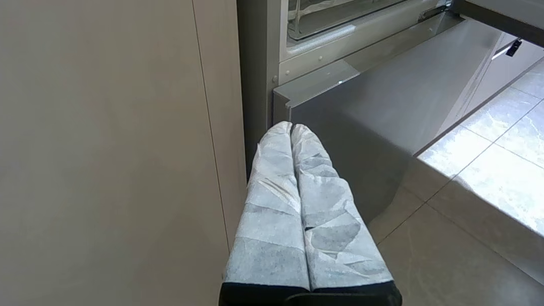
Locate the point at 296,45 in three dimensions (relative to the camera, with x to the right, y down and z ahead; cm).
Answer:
(3.9, -17.1, 52.4)

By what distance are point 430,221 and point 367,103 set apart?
0.862m

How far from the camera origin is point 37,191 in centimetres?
39.1

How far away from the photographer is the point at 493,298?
44.12 inches

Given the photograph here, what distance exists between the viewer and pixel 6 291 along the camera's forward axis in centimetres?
44.3

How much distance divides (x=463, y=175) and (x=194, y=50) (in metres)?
1.458

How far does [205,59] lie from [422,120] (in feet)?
2.401

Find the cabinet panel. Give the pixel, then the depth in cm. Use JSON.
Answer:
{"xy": [80, 134], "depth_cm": 38.5}

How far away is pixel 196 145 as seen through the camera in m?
0.520

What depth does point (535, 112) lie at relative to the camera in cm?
179.0

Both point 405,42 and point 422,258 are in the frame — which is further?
point 422,258

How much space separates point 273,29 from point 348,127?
0.273 meters

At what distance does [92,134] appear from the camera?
0.395 meters

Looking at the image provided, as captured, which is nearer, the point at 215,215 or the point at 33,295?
the point at 33,295

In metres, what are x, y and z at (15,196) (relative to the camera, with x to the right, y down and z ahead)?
(-0.305, 0.052, 0.376)

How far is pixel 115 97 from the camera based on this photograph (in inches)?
15.33

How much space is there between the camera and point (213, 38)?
16.99 inches

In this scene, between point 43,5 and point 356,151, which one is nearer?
point 43,5
